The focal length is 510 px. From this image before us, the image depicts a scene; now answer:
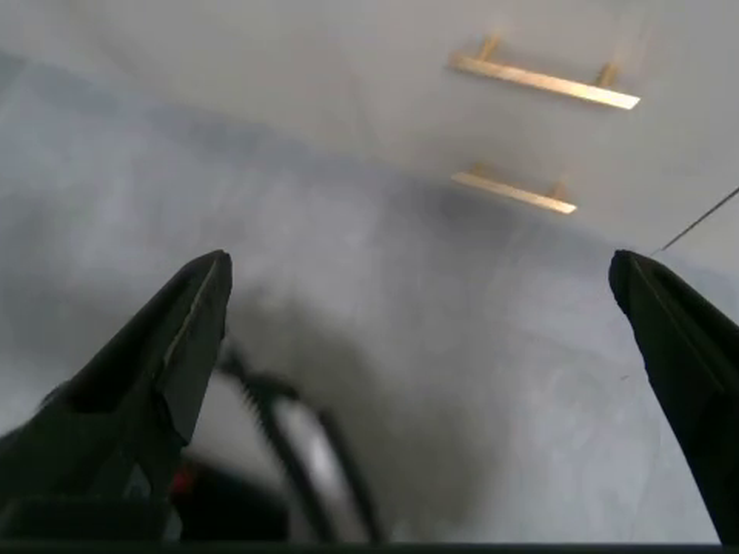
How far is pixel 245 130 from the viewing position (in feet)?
3.007

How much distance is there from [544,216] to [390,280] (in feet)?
0.841

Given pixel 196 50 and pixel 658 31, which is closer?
pixel 658 31

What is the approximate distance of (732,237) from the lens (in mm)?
534

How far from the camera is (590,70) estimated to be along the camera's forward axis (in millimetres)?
387

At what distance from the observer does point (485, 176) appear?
2.066 feet

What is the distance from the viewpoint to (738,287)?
0.696 meters

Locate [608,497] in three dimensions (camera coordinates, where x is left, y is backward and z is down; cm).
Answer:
(-32.3, -67.0, 29.9)

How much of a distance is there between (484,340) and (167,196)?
608mm

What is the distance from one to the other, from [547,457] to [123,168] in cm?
87.3

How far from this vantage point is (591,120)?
44.3 centimetres

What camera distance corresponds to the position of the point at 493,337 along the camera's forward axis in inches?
29.42

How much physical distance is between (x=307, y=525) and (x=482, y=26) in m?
0.483

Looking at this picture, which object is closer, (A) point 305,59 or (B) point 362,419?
(A) point 305,59

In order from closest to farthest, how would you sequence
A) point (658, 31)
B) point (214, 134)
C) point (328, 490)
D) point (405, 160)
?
point (658, 31)
point (328, 490)
point (405, 160)
point (214, 134)

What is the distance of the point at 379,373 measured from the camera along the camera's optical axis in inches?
30.31

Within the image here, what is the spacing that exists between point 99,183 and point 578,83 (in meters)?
0.867

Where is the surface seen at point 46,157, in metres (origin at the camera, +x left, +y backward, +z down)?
(0.618, -0.988, -0.229)

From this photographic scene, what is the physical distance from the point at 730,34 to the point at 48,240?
40.87 inches

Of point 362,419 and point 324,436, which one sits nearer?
point 324,436

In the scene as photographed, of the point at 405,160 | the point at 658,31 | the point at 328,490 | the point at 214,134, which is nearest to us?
the point at 658,31

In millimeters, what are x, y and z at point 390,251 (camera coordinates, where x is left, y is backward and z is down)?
(-33, -808, -40)

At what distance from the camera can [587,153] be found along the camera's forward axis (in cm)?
49.2
